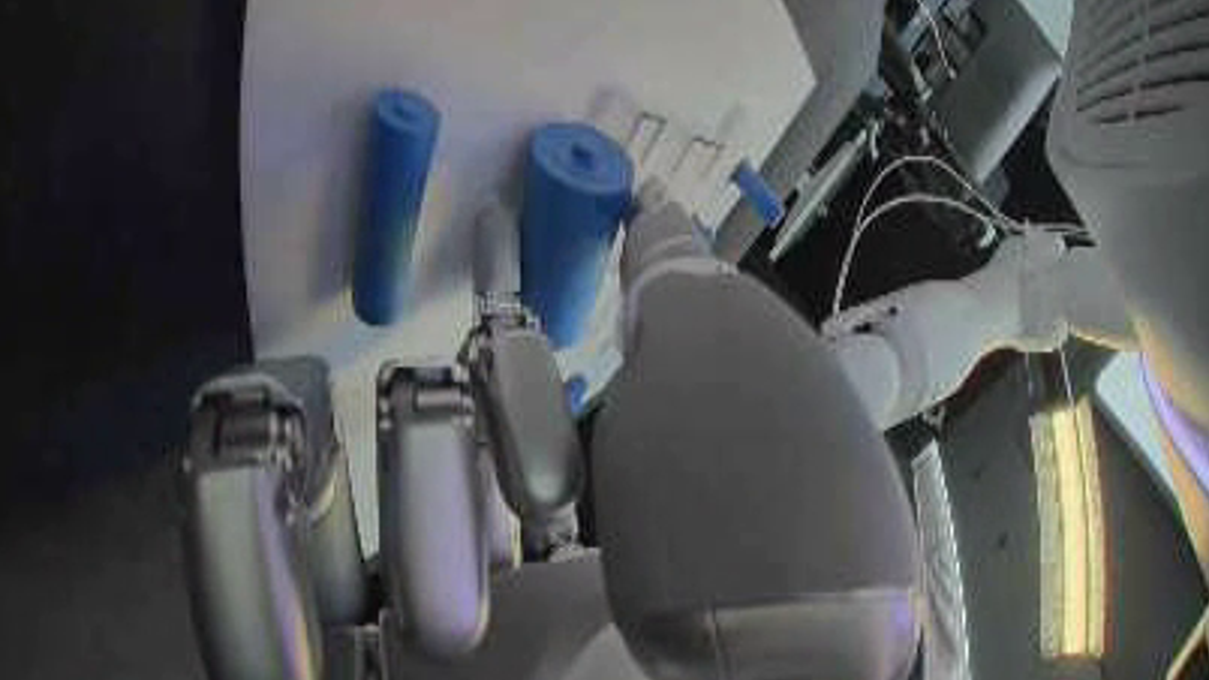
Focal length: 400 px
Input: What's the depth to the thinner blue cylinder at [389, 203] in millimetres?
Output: 78
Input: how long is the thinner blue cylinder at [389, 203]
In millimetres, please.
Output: 47
